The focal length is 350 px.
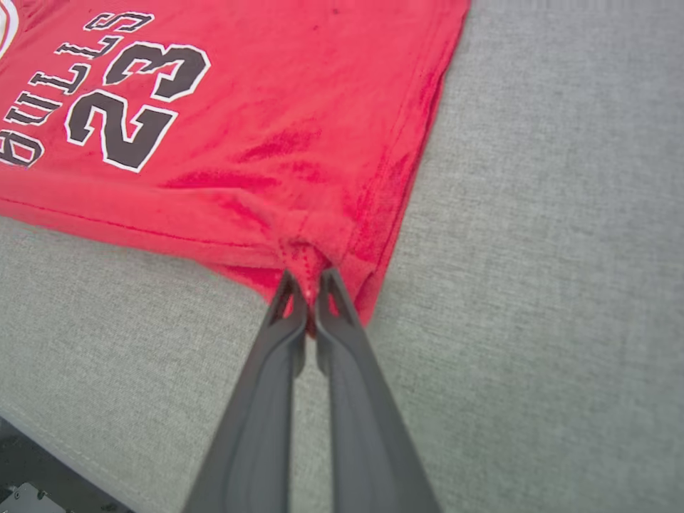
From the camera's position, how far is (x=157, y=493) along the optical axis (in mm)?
152

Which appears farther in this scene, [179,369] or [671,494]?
[179,369]

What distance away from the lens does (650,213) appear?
146mm

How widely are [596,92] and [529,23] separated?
0.055 meters

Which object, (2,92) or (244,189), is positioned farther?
(2,92)

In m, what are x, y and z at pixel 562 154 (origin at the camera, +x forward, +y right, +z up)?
(0.159, 0.096, 0.044)

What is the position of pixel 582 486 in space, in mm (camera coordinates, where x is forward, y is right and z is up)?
(122, 81, -78)

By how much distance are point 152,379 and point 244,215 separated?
90 millimetres

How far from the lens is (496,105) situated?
172 millimetres

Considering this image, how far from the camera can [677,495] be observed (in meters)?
0.117

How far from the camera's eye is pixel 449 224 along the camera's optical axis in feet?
0.507

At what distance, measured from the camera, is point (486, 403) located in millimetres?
133

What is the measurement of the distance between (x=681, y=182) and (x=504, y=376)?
0.109 metres

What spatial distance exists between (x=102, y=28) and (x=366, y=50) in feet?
0.727

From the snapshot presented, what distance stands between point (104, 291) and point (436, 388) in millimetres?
169

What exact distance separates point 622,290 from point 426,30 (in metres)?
0.160

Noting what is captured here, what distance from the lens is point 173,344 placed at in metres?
0.159

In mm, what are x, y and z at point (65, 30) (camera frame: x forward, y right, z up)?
(265, -235, 193)

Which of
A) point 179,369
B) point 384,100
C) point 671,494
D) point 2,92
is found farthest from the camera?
point 2,92

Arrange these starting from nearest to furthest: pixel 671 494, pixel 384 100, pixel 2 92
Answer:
1. pixel 671 494
2. pixel 384 100
3. pixel 2 92

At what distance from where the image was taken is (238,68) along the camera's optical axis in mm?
204

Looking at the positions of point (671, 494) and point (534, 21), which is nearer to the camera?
point (671, 494)

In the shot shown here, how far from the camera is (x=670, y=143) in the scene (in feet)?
0.512
